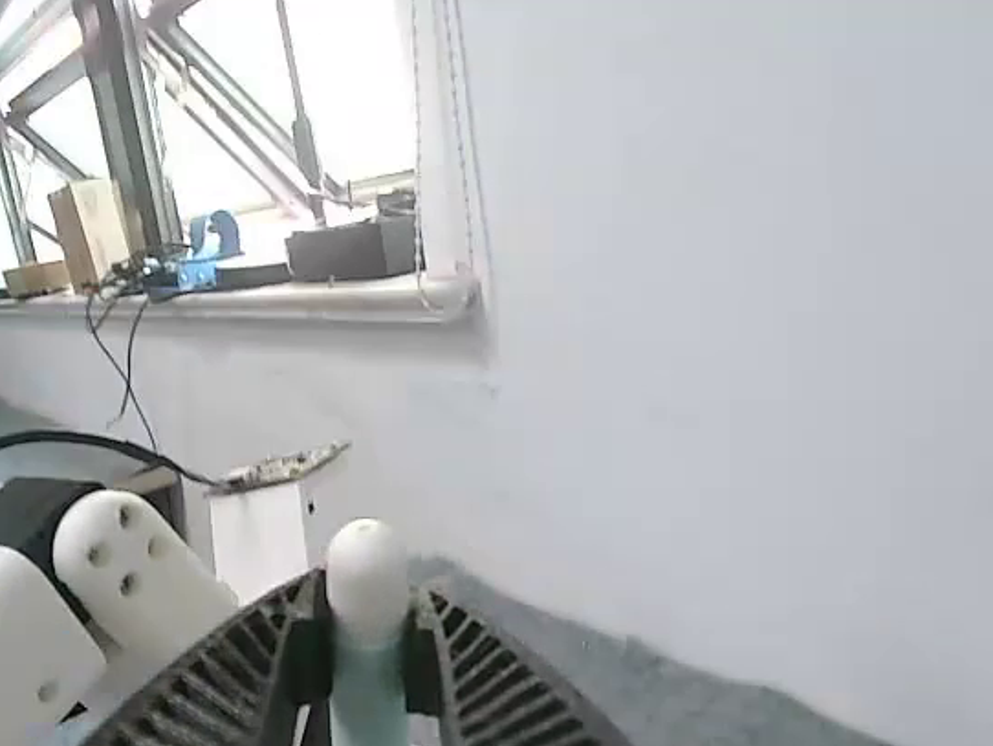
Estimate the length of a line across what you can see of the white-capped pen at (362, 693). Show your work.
True span ≈ 1.1 cm
Opposite edges: (332, 693), (403, 693)
Span in pixels = 403 − 332 = 71 px
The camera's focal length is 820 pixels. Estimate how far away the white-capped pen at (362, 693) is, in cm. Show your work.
Depth = focal length × true span ÷ span in pixels = 820 × 1.1 ÷ 71 = 12.7 cm
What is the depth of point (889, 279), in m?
0.44
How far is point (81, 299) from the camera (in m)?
1.52
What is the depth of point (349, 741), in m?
0.13
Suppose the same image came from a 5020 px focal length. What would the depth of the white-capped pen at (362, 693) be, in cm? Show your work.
Depth = focal length × true span ÷ span in pixels = 5020 × 1.1 ÷ 71 = 77.8 cm
